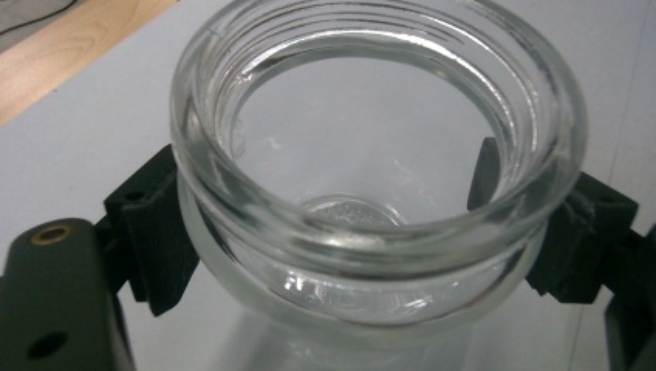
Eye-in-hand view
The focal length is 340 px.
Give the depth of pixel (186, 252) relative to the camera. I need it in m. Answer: 0.085 m.
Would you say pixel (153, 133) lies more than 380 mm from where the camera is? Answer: Nope.
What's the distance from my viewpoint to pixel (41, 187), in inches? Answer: 6.7 in.
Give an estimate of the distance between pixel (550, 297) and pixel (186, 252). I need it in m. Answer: 0.143 m.
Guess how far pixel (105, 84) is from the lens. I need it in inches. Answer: 8.1 in.
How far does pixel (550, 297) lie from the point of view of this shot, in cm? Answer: 14.0 cm.
